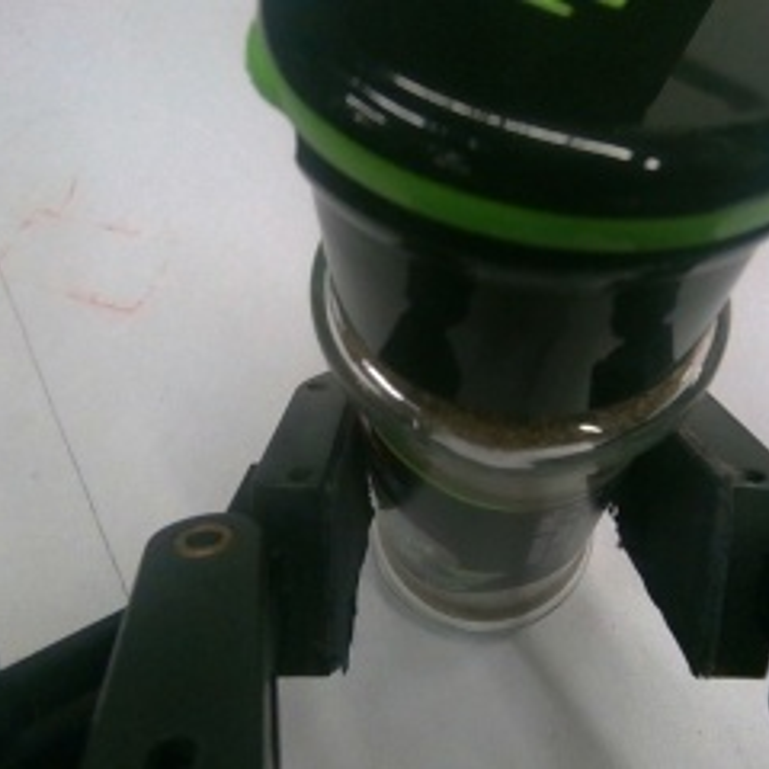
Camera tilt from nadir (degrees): 31
